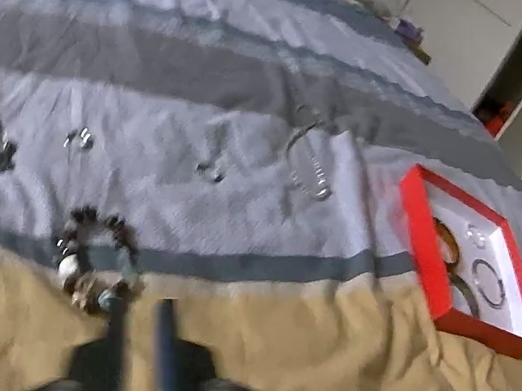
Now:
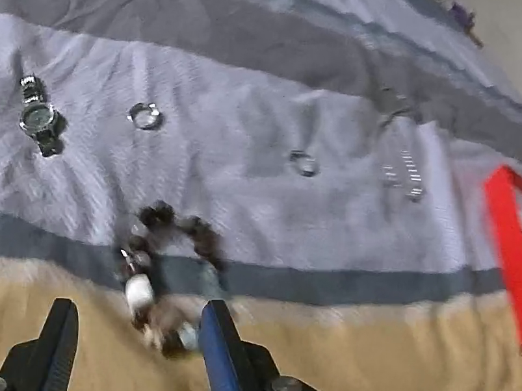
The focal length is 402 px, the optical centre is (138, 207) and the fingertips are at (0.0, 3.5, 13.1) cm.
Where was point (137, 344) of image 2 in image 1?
[67, 304]
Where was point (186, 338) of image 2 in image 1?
[103, 301]
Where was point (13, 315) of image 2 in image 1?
out of view
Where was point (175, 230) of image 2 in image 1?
[98, 225]
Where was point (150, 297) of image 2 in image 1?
[76, 271]
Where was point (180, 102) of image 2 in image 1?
[107, 128]
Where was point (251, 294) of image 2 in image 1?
[158, 272]
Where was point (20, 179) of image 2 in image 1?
out of view
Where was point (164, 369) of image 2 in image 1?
[86, 322]
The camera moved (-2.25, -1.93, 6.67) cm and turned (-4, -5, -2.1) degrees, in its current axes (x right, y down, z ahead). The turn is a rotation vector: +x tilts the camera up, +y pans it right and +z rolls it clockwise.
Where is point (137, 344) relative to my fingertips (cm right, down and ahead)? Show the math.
Same point in image 1: (67, 304)
Lens distortion: small
Corrected for the turn = (67, 304) rotated by (4, 5, 2.1) degrees = (101, 272)
Shift in y = 272 − 344 = -72 px
Pixels from centre = 272 − 207 = 65 px
Depth = (focal length × move down − pixels from centre × move ahead) / shift = (402 × (-1.93) − 65 × 6.67) / (-72) = (-775.86 − 433.55) / (-72) = -1209.41 / (-72) = 16.8 cm
Right of the camera ≈ -0.1 cm
Down from the camera ≈ 6.0 cm
Offset = (right, down, depth) − fingertips = (-0.1, 6.0, 16.8) − (0.0, 3.5, 13.1) = (-0.1, 2.5, 3.7) cm
Would the fingertips close on that exact spot? no
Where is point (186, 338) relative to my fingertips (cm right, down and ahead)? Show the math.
Same point in image 1: (103, 301)
Lens distortion: small
Corrected for the turn = (103, 301) rotated by (4, 5, 2.1) degrees = (136, 271)
Shift in y = 271 − 338 = -67 px
Pixels from centre = 271 − 207 = 64 px
Depth = (focal length × move down − pixels from centre × move ahead) / shift = (402 × (-1.93) − 64 × 6.67) / (-67) = (-775.86 − 426.88) / (-67) = -1202.74 / (-67) = 18.0 cm
Right of the camera ≈ 2.2 cm
Down from the camera ≈ 6.1 cm
Offset = (right, down, depth) − fingertips = (2.2, 6.1, 18.0) − (0.0, 3.5, 13.1) = (2.2, 2.6, 4.9) cm
Would the fingertips close on that exact spot? no
